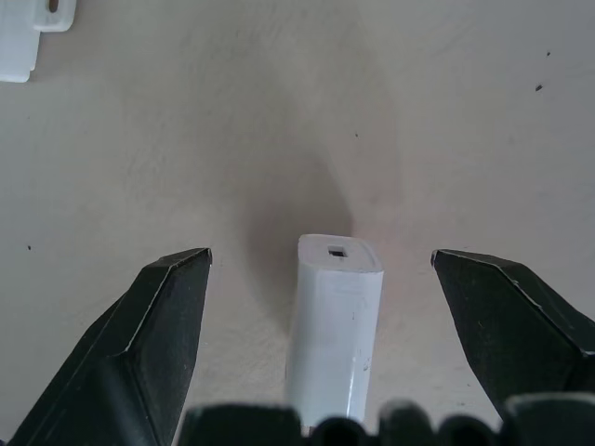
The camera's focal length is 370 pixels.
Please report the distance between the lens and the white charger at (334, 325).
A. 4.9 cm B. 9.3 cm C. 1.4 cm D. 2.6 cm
B
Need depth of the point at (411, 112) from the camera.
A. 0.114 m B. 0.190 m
A
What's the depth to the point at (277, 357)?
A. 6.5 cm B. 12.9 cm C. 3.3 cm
B
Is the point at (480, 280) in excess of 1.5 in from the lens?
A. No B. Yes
B
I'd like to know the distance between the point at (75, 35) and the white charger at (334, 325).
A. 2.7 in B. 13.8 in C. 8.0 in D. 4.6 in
D
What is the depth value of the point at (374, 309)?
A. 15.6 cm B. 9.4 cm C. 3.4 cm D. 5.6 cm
B
